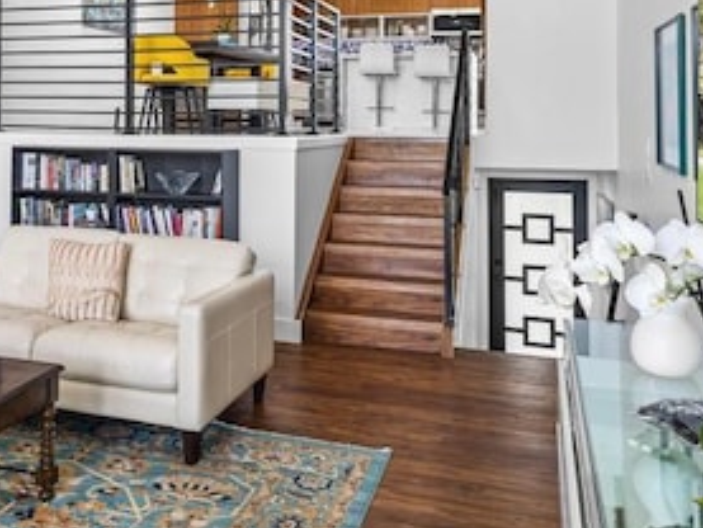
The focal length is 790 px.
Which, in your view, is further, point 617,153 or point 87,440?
point 617,153

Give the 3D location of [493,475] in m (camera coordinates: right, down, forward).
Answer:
(0.57, 0.87, 3.51)

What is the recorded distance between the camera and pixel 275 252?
18.0ft

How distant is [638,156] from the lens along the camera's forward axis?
4.57 meters

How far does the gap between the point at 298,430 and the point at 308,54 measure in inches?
167

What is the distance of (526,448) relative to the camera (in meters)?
3.84

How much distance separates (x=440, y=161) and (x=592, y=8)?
1.76 meters

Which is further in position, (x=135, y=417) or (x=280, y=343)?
(x=280, y=343)

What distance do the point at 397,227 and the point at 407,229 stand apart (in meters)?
0.08

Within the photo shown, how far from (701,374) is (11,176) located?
16.2ft

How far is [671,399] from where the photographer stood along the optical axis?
7.87 ft

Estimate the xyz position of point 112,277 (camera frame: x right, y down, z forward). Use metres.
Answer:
(-1.21, 0.07, 3.91)

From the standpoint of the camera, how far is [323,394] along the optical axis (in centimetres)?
445

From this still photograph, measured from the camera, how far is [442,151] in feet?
23.3

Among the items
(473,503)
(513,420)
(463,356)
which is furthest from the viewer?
(463,356)

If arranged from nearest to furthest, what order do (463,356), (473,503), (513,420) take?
1. (473,503)
2. (513,420)
3. (463,356)

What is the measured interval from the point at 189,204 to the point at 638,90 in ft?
9.77

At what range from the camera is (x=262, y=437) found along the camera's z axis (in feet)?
12.3

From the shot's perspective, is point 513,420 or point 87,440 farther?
point 513,420

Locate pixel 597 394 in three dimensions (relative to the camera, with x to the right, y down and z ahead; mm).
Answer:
(712, 377, 2508)

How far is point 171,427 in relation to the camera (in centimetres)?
357

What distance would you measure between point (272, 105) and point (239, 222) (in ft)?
9.52

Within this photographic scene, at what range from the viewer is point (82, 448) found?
348 cm
